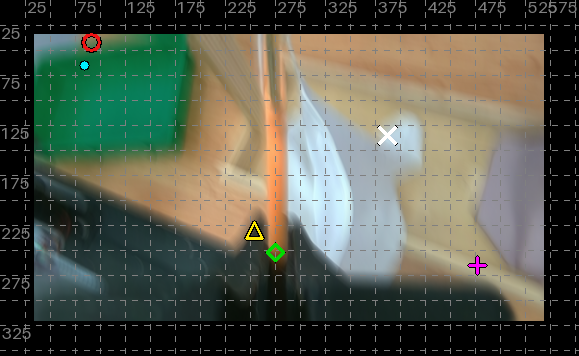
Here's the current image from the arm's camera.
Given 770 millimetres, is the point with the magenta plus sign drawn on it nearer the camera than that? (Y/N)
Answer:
Y.
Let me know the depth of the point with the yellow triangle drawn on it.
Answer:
122 millimetres.
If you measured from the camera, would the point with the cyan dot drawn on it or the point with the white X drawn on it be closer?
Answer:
The point with the white X drawn on it.
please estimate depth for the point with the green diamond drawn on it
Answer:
103 millimetres.
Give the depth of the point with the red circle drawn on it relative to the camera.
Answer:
782 millimetres.
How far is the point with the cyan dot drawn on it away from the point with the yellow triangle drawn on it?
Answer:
803 millimetres.
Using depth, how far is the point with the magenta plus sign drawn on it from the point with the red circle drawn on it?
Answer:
921 millimetres.
